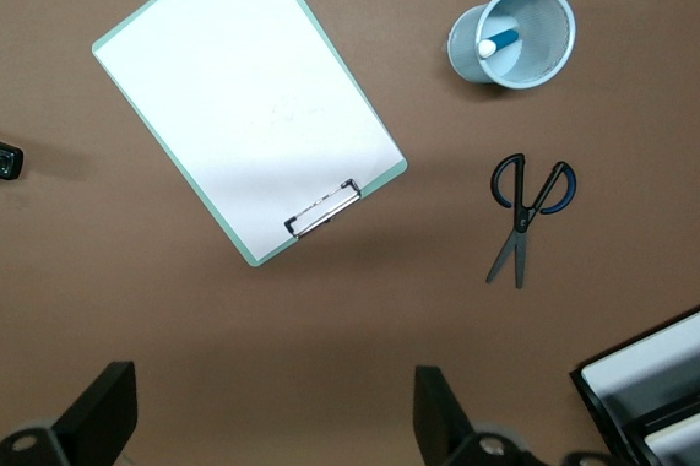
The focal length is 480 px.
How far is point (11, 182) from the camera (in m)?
0.55
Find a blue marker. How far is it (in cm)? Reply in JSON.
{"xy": [488, 45], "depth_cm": 40.6}
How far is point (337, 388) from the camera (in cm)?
61.0
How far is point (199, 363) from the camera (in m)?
0.60
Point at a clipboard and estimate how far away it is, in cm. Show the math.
Position in the image: (227, 66)
Opposite edges: (171, 158), (331, 44)
Size in the image = √((331 - 171)² + (158 - 44)²) = 196 px
Real size ≈ 22.1 cm
Distance = focal length · real size / size in the image = 480 · 22.1 / 196 = 54.1 cm
